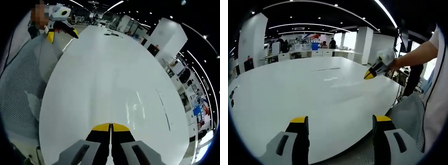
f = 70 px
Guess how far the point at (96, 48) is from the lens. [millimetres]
around 428 mm
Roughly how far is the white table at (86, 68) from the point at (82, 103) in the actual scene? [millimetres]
around 152 mm
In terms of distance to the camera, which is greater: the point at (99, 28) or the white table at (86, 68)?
the point at (99, 28)
